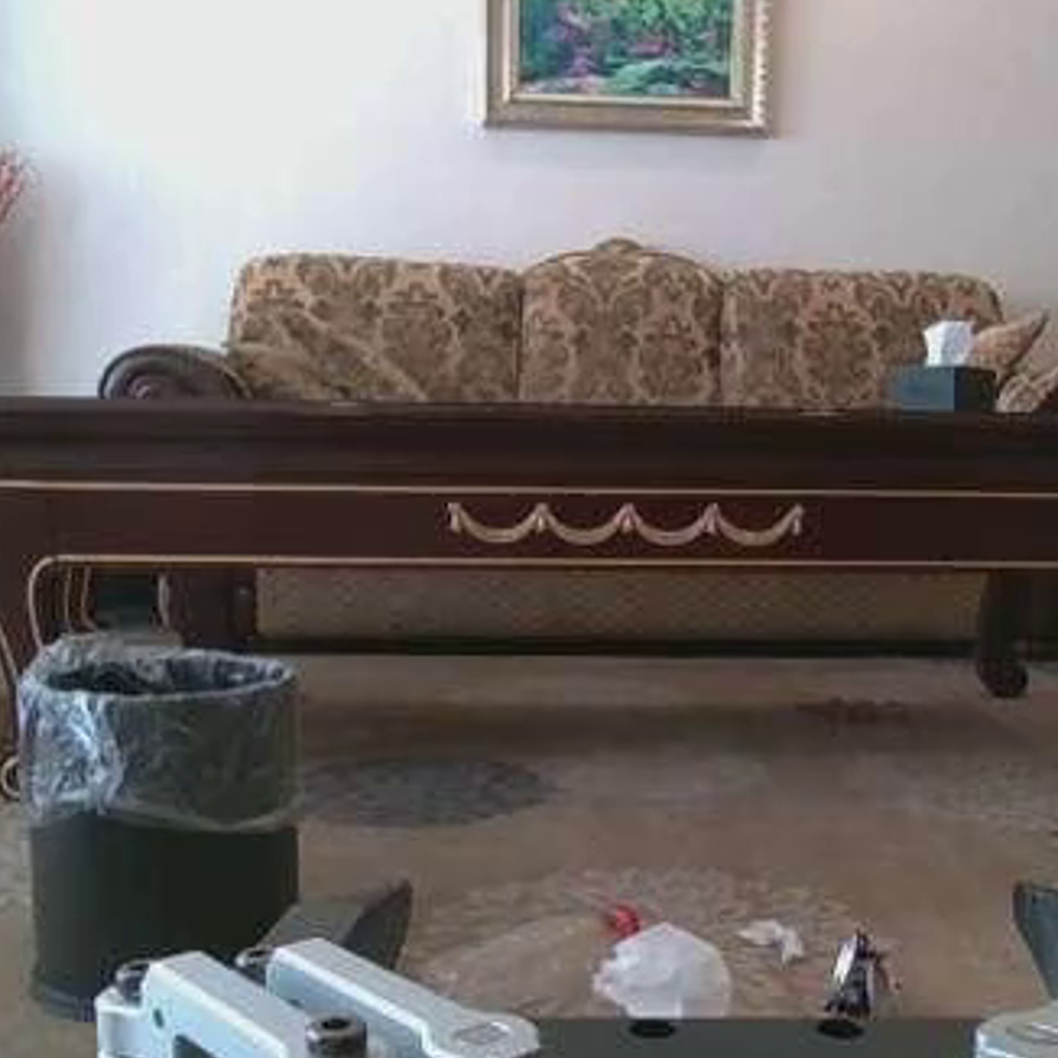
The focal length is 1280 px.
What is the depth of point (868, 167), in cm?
362.4
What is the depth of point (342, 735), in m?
2.011
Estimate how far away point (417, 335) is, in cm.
327.4
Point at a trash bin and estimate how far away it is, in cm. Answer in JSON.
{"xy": [160, 787], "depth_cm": 96.4}
